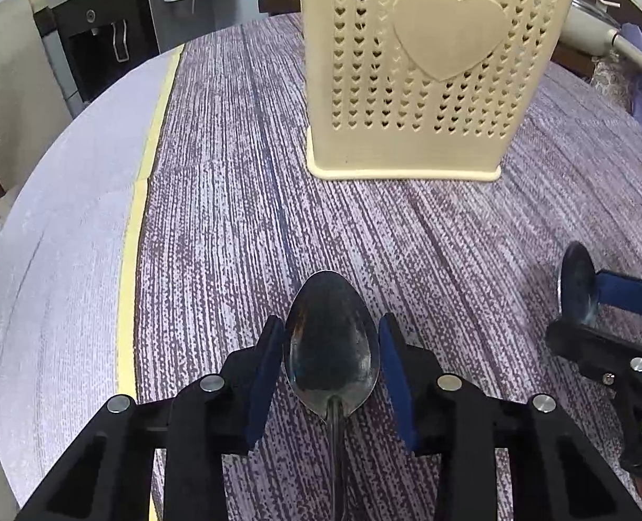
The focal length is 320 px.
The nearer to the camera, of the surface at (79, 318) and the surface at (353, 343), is the surface at (353, 343).
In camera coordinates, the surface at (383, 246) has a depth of 16 cm.
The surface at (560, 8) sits 8 cm from the camera.
